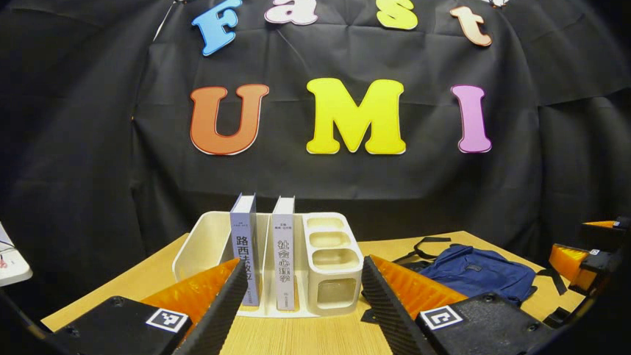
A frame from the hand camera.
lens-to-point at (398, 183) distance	75.5 cm.
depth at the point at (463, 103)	68.4 cm.
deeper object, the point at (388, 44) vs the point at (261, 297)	The point at (388, 44).
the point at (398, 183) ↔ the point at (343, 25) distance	71.4 cm.
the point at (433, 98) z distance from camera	72.6 cm.
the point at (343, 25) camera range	72.1 cm.
